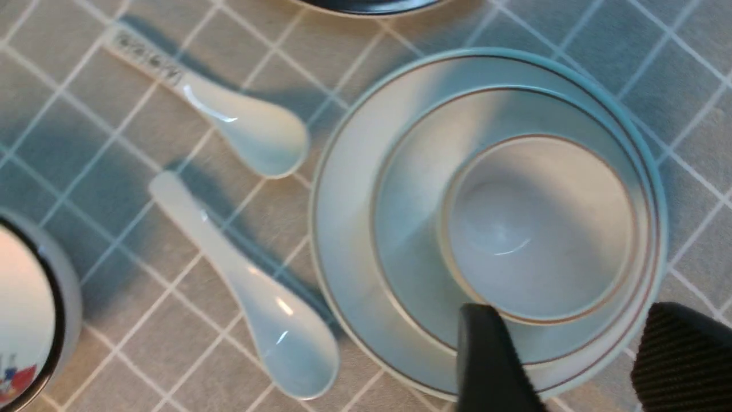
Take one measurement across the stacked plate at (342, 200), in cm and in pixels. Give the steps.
Real size: about 18.1 cm
Edges: (311, 225), (667, 221)
Size in pixels = sqrt((667 - 311)^2 + (225 - 221)^2) = 356 px
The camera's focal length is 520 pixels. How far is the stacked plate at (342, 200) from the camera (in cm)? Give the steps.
Distance from the camera = focal length * real size / size in pixels = 520 * 18.1 / 356 = 26.4 cm
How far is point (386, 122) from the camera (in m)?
0.26
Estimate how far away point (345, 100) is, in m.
0.27
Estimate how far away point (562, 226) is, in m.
0.27
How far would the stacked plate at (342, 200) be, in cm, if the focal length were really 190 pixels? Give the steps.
Distance from the camera = focal length * real size / size in pixels = 190 * 18.1 / 356 = 9.7 cm
